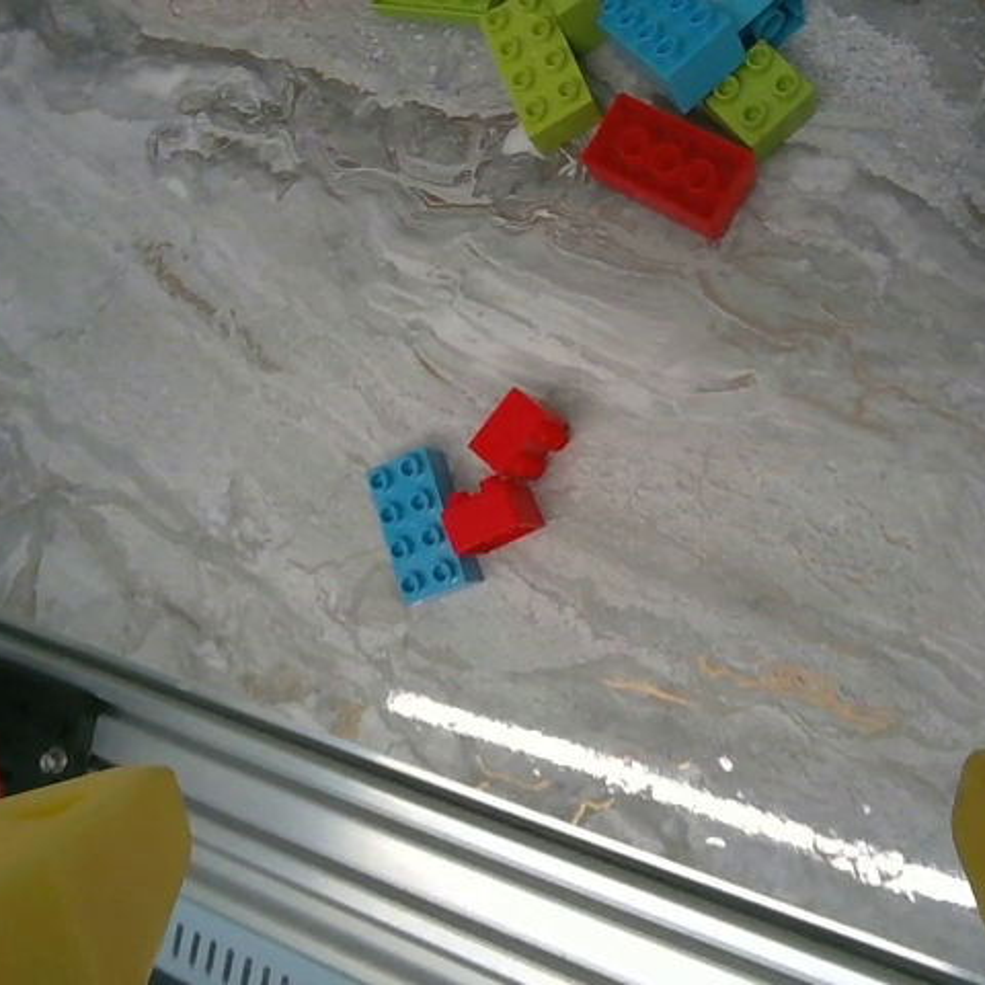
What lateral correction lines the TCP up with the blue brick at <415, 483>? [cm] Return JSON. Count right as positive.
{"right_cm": -6}
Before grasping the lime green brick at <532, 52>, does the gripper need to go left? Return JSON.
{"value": true}
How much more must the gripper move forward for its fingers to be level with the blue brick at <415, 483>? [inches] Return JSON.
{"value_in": 10}
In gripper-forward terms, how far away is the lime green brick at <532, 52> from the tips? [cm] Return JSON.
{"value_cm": 32}
